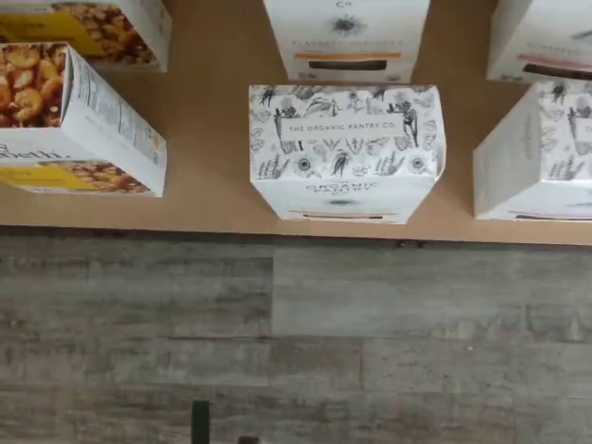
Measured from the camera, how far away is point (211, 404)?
587 millimetres

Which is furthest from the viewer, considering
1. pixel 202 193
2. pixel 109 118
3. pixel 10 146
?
pixel 202 193

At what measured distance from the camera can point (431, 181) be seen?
1.186 ft

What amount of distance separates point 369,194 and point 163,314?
1.026 feet

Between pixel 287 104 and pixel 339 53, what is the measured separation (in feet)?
0.503

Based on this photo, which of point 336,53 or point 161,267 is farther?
point 161,267

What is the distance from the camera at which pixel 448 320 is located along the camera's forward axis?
0.581 meters

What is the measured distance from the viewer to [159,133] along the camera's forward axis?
1.820ft

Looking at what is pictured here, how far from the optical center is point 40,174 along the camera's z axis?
0.454 meters

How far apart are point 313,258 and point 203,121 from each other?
0.183 m

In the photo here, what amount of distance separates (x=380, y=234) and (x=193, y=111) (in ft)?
0.726

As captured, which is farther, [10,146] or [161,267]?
[161,267]

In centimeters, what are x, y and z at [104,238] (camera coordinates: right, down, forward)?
(-22.2, 0.7, 62.3)

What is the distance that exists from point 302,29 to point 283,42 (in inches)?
1.15

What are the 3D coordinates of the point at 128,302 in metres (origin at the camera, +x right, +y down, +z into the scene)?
(-0.192, 0.076, 0.611)

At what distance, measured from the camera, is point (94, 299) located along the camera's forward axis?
24.16 inches

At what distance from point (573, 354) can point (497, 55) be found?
0.305 metres

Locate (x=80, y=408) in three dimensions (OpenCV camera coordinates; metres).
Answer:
(-0.238, 0.187, 0.597)

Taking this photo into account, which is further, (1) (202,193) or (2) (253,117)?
(1) (202,193)

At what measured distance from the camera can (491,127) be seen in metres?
0.533

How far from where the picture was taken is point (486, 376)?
0.569m

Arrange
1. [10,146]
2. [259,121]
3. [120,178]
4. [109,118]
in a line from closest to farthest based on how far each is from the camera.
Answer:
[259,121], [10,146], [109,118], [120,178]

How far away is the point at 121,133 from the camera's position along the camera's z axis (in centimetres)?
43.6
